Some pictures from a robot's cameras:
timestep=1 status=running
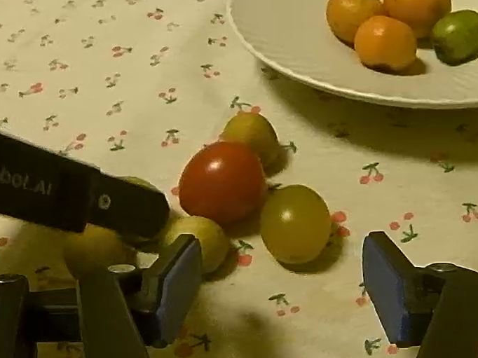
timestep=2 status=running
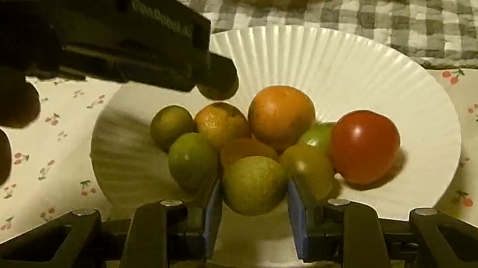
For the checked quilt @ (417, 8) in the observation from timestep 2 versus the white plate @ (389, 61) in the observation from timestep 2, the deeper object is the checked quilt.
